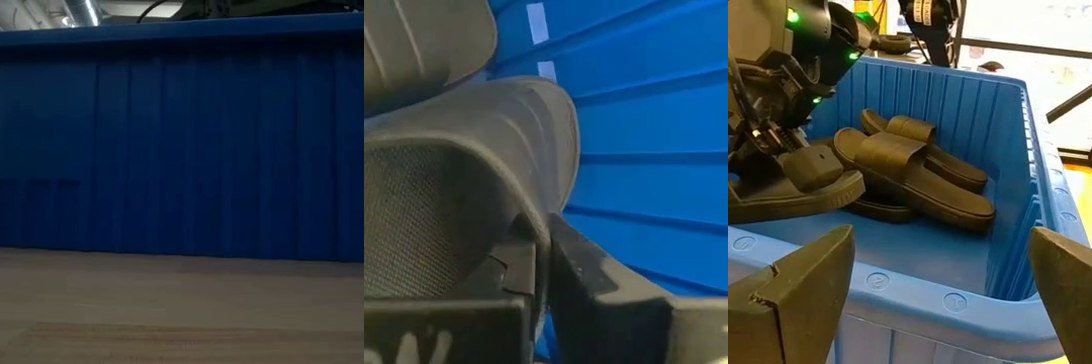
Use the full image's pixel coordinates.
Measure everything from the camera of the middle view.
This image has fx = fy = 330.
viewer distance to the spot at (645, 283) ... 0.066 metres
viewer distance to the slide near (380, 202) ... 0.125 metres
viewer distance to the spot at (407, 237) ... 0.131 metres
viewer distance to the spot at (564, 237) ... 0.088 metres
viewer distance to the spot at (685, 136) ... 0.169 metres
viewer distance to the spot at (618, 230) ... 0.217 metres
